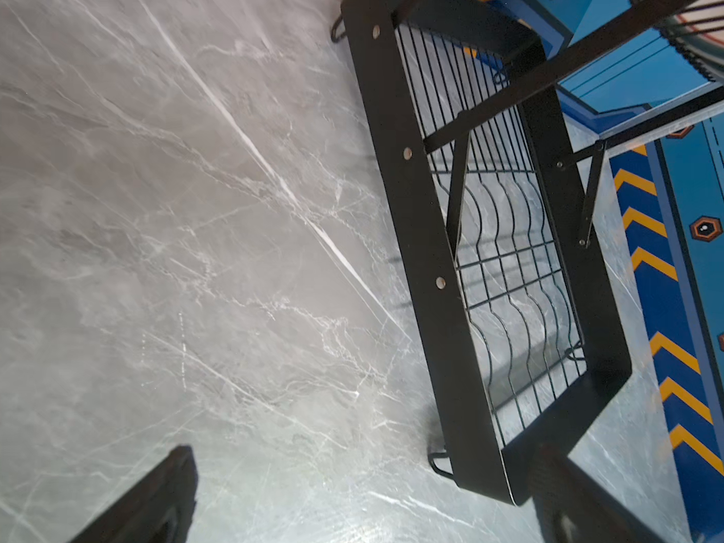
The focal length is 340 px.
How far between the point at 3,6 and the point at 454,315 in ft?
1.01

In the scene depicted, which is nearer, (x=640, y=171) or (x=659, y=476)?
(x=659, y=476)

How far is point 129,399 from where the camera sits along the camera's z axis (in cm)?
18.7

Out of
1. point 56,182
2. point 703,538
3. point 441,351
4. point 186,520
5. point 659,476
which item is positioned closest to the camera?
point 186,520

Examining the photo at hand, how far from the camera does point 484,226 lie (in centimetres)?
39.7

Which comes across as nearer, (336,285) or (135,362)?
(135,362)

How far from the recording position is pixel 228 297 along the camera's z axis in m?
0.22

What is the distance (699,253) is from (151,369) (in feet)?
2.90

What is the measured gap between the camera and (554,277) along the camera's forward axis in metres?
0.46

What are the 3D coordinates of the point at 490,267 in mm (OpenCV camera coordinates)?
(147, -4, 390)

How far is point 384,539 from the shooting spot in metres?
0.26

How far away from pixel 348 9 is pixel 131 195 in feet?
0.72

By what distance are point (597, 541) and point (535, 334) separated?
1.242 feet

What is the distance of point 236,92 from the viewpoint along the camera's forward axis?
0.25 metres

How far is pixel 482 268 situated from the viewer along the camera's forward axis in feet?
1.24

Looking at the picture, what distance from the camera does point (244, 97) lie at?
10.09 inches

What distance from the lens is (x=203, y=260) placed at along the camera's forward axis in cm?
22.0

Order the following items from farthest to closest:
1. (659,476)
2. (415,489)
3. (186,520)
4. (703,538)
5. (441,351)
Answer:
(703,538) > (659,476) > (415,489) > (441,351) > (186,520)

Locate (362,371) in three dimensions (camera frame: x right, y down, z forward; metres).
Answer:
(0.000, 0.073, 0.271)

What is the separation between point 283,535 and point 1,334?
0.18m

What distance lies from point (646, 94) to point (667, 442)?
595 mm

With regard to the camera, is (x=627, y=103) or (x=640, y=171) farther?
(x=640, y=171)

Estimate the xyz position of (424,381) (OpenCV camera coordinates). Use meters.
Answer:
(0.056, 0.091, 0.305)
